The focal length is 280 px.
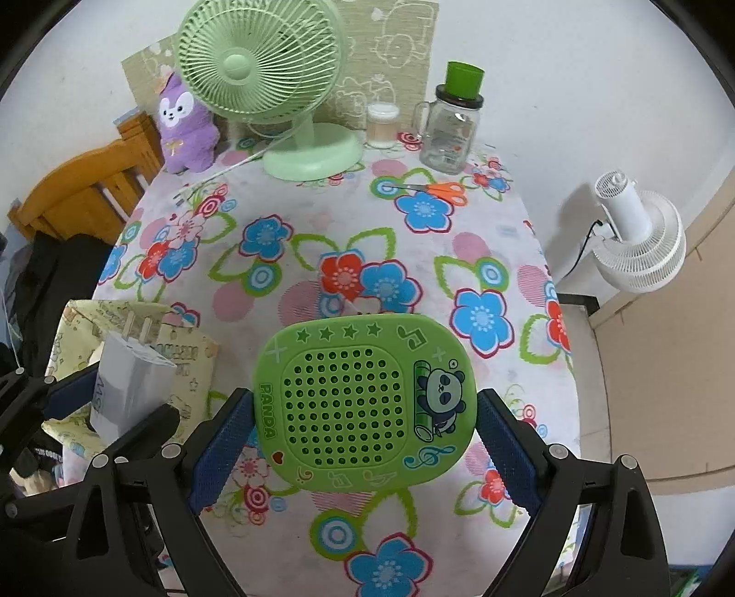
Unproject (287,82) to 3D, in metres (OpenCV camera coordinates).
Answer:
(-0.082, -0.247, 0.218)

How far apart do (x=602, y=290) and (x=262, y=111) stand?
1.44 meters

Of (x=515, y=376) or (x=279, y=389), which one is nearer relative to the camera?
(x=279, y=389)

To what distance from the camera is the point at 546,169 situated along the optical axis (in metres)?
0.51

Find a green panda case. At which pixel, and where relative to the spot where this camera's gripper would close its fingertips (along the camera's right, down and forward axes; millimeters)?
(365,404), offset (-1, -2, -23)

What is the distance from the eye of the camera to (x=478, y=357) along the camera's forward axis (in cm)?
28.2

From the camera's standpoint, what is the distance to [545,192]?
574 millimetres

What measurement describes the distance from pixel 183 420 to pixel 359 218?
31.1 centimetres

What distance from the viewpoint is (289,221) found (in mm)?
359

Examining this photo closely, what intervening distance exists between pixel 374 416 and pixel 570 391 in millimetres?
293

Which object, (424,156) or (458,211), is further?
(424,156)

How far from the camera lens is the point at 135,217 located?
0.38 metres

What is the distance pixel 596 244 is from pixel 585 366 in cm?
82.4

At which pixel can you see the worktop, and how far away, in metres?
[322,230], 0.351 metres

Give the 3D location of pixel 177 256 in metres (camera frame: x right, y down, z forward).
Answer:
(-0.268, -0.083, 0.335)

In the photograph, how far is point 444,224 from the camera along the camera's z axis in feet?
1.18

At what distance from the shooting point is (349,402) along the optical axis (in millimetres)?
108

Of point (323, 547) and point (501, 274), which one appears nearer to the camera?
point (323, 547)

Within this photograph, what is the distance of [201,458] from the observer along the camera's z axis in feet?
0.21
